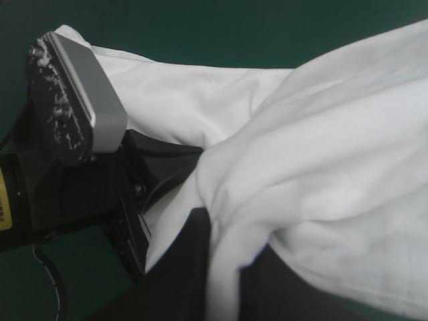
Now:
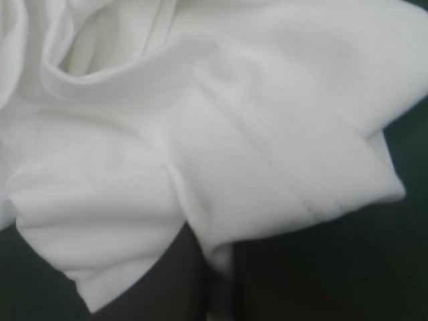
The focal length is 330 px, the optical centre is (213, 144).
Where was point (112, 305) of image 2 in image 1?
on the gripper
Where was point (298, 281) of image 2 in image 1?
on the gripper
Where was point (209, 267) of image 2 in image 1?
on the gripper
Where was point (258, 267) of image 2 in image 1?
on the gripper
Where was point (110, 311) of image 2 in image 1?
on the gripper
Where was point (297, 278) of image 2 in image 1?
on the gripper
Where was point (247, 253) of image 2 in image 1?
on the gripper
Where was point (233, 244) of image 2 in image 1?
on the gripper
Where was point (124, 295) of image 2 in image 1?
on the gripper
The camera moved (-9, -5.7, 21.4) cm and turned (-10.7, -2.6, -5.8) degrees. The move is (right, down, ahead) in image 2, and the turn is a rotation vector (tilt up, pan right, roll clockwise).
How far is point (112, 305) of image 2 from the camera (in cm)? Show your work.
Match in image 1: it moves with the camera, so can't triangulate
Depth ≈ 6.4 cm
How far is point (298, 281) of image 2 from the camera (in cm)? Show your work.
Match in image 1: it moves with the camera, so can't triangulate
Depth ≈ 7.4 cm
